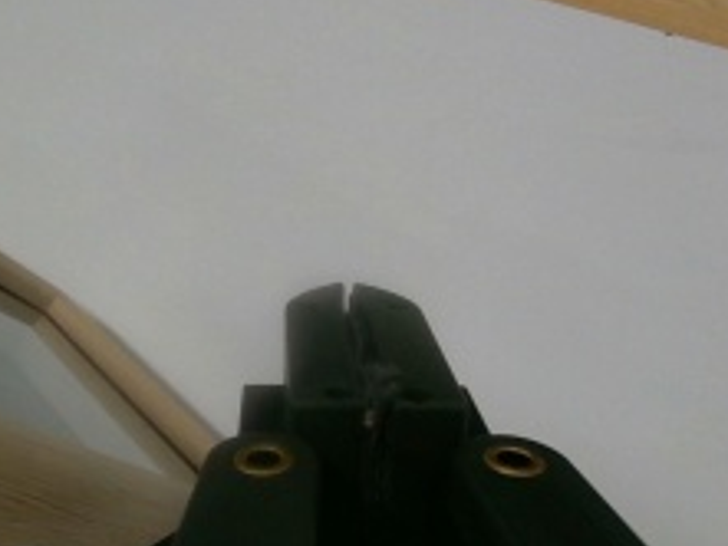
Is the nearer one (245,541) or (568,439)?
(245,541)

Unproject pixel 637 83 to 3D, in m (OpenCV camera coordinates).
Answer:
(0.105, -0.073, 0.297)

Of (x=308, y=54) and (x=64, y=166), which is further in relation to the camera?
(x=308, y=54)

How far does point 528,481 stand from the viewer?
0.229 feet

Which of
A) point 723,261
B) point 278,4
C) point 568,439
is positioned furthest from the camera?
point 278,4

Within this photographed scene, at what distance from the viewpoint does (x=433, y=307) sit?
219mm

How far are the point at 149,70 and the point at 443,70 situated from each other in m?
0.128

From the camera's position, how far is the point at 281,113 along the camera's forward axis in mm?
291

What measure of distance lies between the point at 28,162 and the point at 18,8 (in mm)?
142

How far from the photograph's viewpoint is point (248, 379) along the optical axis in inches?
7.90

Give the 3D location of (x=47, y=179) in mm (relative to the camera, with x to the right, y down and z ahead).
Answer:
(-122, -36, 265)

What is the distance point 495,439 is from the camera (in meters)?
0.077

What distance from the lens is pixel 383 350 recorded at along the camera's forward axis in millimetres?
89

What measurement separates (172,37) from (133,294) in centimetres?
16.3

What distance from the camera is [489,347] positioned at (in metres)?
0.209

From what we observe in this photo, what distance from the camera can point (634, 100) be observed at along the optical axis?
0.291 meters

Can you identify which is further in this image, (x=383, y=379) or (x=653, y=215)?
(x=653, y=215)

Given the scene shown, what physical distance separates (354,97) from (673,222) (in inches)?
5.07

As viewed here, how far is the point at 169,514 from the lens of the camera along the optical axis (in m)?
0.081

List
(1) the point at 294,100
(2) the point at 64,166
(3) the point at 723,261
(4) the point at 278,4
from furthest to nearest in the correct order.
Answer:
(4) the point at 278,4
(1) the point at 294,100
(2) the point at 64,166
(3) the point at 723,261

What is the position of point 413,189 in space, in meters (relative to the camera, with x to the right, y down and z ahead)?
(0.016, -0.029, 0.257)

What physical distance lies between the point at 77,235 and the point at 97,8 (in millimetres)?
174

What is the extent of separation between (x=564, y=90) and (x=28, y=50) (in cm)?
24.4
